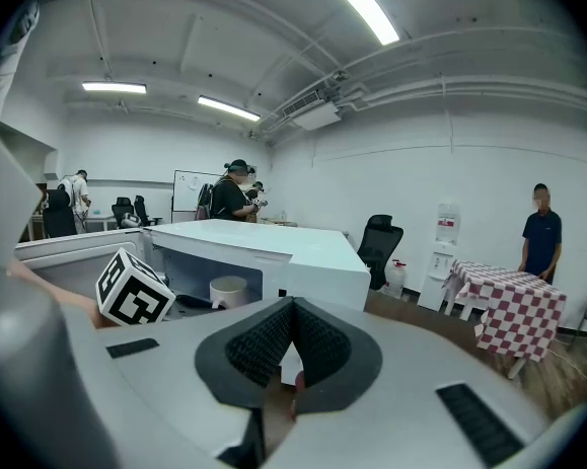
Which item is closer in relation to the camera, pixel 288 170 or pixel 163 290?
pixel 163 290

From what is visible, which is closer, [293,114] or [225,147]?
[293,114]

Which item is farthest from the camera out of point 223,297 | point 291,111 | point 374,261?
point 291,111

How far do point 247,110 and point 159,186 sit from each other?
2.531m

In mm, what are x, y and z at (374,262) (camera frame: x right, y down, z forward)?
(803, 289, 1412)

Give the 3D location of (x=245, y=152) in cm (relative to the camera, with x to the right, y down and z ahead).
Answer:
(-132.9, -226.0, 381.5)

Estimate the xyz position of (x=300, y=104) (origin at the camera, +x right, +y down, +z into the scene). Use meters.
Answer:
(0.116, -2.227, 2.132)

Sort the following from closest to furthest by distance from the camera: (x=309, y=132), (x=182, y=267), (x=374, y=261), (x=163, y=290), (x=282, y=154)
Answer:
(x=163, y=290) → (x=182, y=267) → (x=374, y=261) → (x=309, y=132) → (x=282, y=154)

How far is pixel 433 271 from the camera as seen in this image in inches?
55.18

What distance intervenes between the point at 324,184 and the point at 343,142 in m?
0.906

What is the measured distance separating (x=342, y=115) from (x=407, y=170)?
1734 millimetres

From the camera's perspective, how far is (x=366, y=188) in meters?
2.314

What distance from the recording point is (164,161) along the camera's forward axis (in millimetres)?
2624

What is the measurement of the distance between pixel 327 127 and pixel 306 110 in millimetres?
675

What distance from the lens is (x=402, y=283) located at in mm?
1611

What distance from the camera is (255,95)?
2.388 metres

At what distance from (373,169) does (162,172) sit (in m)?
4.265

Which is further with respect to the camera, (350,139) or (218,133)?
(218,133)

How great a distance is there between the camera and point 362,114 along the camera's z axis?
217.3 cm

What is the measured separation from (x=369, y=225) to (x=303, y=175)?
2220 millimetres

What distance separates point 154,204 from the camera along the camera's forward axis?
8.955 feet

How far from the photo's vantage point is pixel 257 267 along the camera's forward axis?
21.9 cm

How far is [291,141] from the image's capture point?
362.6 centimetres
